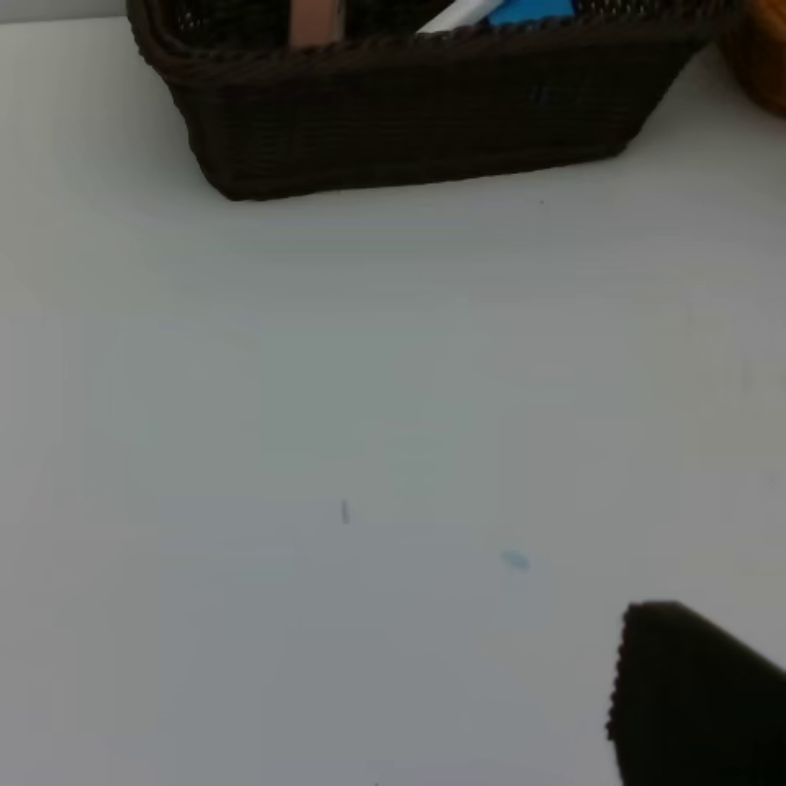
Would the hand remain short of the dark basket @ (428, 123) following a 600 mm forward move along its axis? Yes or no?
no
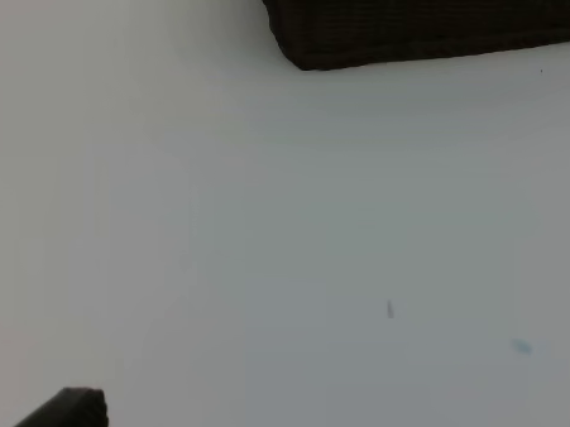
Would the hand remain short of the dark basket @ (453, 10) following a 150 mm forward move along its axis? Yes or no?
yes
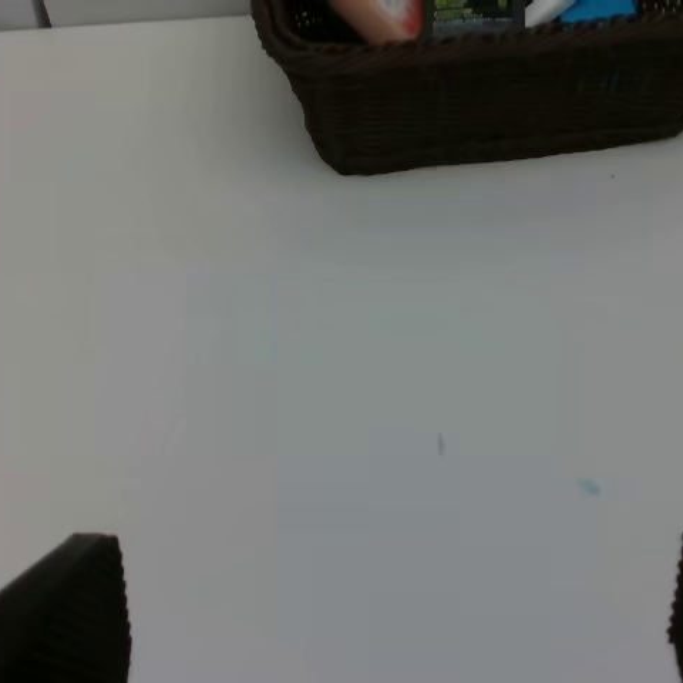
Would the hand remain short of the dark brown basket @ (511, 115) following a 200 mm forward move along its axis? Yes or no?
yes
